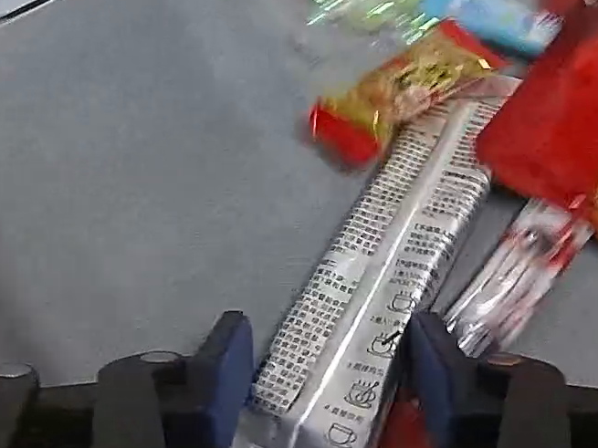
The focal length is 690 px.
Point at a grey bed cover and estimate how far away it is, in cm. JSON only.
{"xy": [61, 195], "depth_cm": 20.4}
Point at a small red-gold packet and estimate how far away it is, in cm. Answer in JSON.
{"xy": [408, 95], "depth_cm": 22.1}
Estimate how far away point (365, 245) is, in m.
0.180
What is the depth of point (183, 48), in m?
0.247
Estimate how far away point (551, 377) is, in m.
0.095
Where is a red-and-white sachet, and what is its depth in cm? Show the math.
Position in the image: (522, 273)
Edges: (488, 260), (541, 300)
Apparent size = sqrt((541 - 488)^2 + (300 - 260)^2) = 66 px
Physical size ≈ 1.9 cm
Distance = focal length * physical size / apparent size = 690 * 1.9 / 66 = 19.9 cm
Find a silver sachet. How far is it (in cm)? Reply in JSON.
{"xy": [390, 286], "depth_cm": 16.6}
